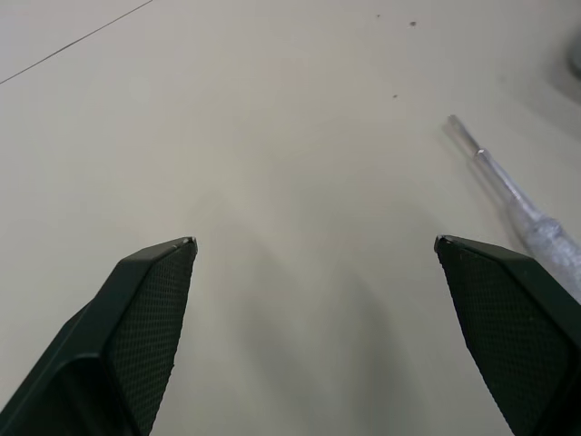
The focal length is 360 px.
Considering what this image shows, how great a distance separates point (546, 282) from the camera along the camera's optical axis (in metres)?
0.066

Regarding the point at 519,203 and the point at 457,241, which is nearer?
the point at 457,241

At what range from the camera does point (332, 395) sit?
112 millimetres

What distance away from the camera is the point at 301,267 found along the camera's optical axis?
13.4 cm

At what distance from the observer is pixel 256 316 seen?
12.5cm

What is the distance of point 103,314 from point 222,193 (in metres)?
0.095

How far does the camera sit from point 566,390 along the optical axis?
5.8 centimetres

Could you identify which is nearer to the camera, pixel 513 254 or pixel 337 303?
pixel 513 254

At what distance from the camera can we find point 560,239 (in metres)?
0.126

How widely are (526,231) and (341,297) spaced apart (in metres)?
0.073

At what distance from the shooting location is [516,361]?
0.222ft

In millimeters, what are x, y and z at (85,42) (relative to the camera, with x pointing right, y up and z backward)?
(-126, 110, -221)

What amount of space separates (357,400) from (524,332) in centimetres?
6.0

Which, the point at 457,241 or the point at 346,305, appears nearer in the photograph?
the point at 457,241

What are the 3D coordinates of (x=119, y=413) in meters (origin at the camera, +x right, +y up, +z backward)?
(-0.029, -0.033, -0.061)

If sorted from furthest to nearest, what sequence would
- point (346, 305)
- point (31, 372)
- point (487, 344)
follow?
1. point (346, 305)
2. point (487, 344)
3. point (31, 372)

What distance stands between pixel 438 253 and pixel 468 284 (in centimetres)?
1.7

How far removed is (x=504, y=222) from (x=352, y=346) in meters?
0.076

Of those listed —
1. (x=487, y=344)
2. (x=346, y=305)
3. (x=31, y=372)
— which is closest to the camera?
(x=31, y=372)

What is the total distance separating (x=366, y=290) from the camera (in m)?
0.127

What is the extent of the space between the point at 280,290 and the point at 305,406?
39mm

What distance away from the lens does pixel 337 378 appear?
0.114 meters

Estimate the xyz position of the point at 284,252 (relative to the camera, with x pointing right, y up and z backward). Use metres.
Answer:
(-0.002, -0.012, -0.137)
